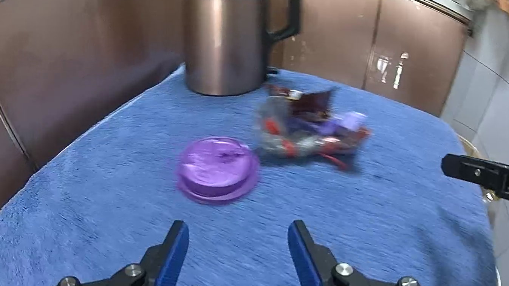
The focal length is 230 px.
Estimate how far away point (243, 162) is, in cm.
22.7
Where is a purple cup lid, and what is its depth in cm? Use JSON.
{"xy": [217, 169], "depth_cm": 21.9}
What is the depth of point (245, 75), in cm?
36.4
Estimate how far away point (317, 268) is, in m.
0.078
